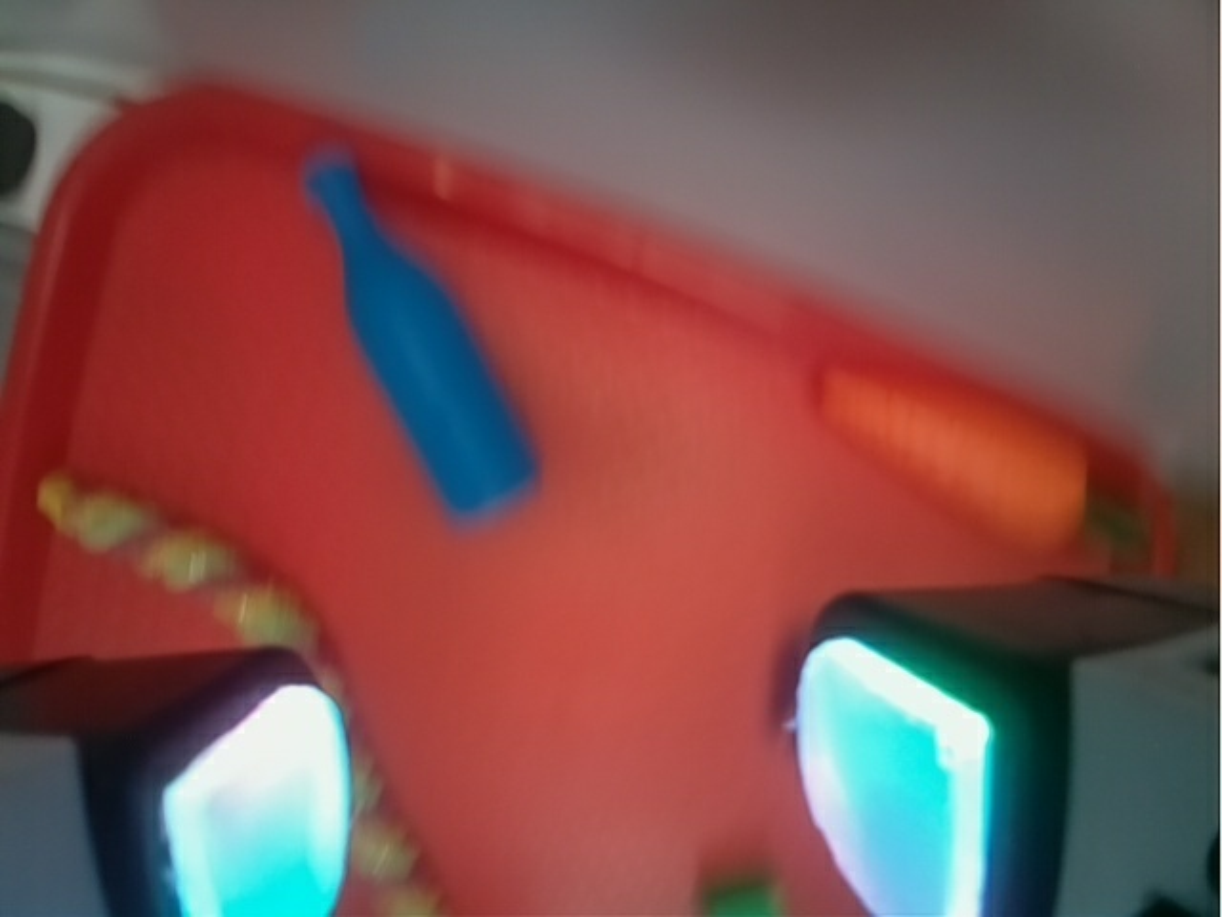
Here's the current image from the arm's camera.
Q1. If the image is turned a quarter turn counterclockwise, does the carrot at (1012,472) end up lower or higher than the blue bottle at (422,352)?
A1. Higher

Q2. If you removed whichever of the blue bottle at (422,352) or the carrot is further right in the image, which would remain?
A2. The blue bottle

